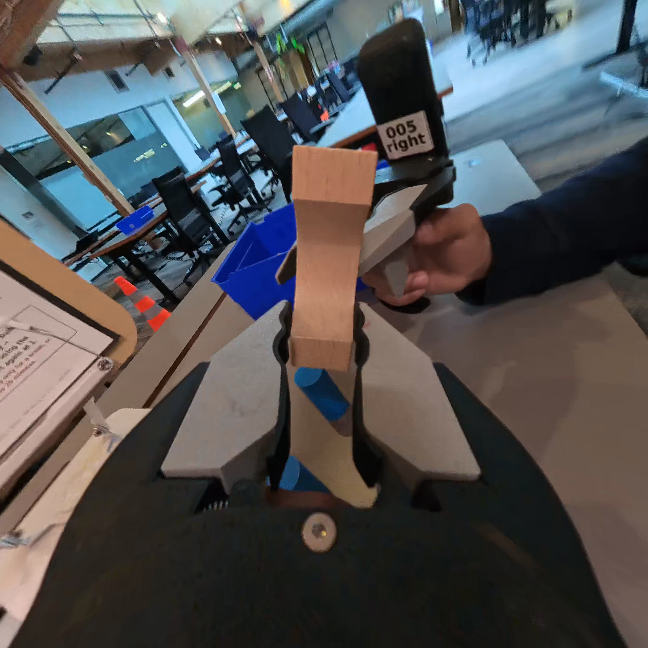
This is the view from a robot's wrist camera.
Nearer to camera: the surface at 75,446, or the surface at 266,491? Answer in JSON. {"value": "surface at 266,491"}
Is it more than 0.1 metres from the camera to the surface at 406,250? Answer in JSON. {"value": true}
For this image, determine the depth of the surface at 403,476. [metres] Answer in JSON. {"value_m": 0.064}
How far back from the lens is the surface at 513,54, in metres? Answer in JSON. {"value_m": 4.291}
